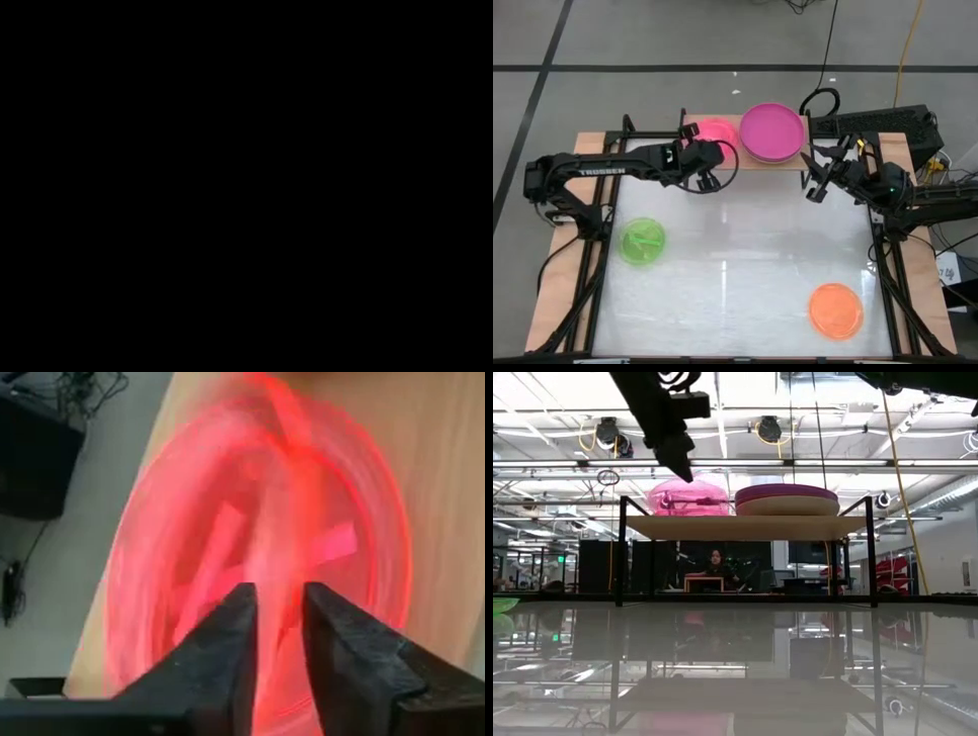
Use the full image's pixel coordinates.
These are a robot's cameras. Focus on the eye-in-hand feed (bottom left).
Sideways adjustment for the translucent pink plate at 374,588?
right 3.3 centimeters

Is the translucent pink plate at 374,588 still farther away than 1.9 centimeters along the line the tool tip is pointing? Answer yes or no.
yes

